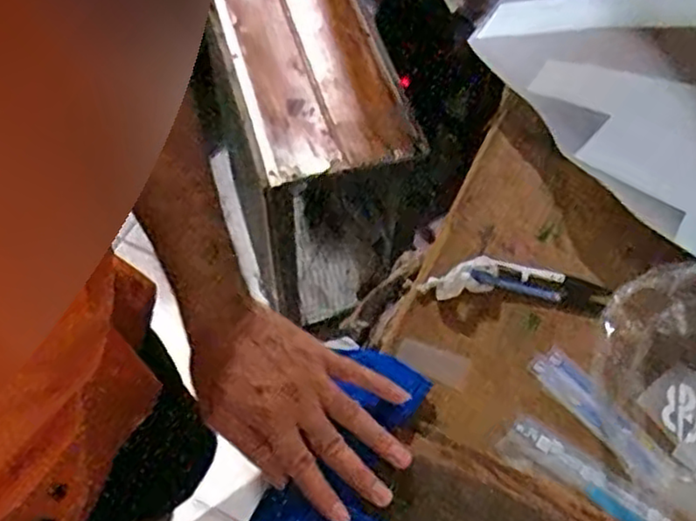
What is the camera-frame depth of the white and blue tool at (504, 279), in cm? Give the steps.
Edge pixels: (428, 278), (611, 295)
True span parallel to the image plane: about 15.6 cm
Apparent span = sqrt((611 - 428)^2 + (295 - 278)^2) = 184 px
Focal length: about 690 px
Depth = focal length * true span / apparent span = 690 * 15.6 / 184 = 58.5 cm
